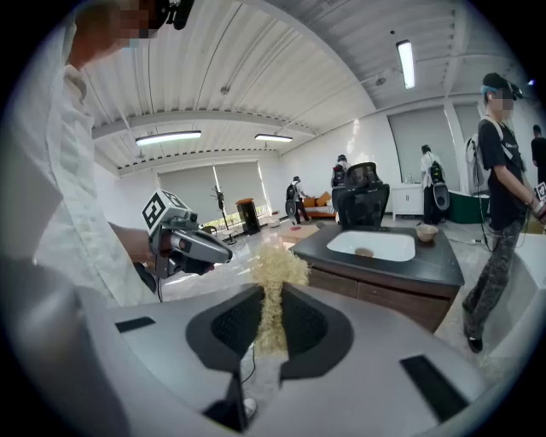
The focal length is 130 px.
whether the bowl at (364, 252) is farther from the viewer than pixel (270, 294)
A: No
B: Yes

B: Yes

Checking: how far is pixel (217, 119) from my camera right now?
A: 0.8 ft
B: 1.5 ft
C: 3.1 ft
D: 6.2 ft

D: 6.2 ft

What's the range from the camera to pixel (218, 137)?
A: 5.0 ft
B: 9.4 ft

B: 9.4 ft

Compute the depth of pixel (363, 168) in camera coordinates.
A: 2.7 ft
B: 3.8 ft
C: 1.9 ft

A: 2.7 ft

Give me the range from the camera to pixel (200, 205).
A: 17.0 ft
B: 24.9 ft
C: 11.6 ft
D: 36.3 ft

C: 11.6 ft

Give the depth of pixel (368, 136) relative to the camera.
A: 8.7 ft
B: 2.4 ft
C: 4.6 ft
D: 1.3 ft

A: 8.7 ft

